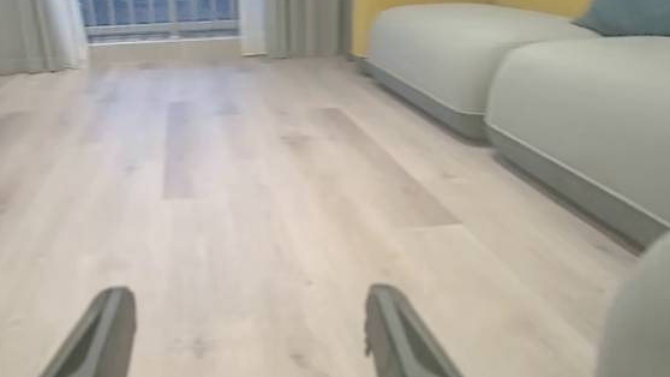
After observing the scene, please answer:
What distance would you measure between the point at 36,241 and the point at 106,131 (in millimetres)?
956

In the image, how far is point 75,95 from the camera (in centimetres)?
275.5

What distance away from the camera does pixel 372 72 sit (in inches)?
121.71

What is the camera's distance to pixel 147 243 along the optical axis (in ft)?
4.35

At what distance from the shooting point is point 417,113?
2.42 metres

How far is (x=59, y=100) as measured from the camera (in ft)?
8.72

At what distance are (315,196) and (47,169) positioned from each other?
869mm

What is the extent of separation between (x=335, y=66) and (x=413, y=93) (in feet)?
3.55

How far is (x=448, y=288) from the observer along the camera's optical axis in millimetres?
1172

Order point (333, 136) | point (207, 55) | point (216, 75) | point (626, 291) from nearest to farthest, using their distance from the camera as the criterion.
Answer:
point (626, 291), point (333, 136), point (216, 75), point (207, 55)

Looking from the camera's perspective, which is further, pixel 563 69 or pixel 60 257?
pixel 563 69

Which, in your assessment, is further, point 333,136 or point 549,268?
point 333,136

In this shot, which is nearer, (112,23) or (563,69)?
(563,69)

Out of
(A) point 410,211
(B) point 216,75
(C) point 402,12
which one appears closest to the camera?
(A) point 410,211

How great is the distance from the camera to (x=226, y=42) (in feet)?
12.38

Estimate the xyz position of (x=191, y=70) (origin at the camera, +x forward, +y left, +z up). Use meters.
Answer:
(3.333, 0.819, 0.672)

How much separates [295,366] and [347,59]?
292.2cm

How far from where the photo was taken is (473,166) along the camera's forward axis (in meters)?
1.84

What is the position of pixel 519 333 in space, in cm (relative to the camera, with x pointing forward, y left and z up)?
(103.9, -31.4, -25.0)

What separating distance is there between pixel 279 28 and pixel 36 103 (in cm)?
161.1

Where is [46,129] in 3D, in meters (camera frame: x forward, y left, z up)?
(2.227, 1.136, 0.239)

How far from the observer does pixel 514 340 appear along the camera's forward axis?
1018mm

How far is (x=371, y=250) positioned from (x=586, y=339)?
465mm
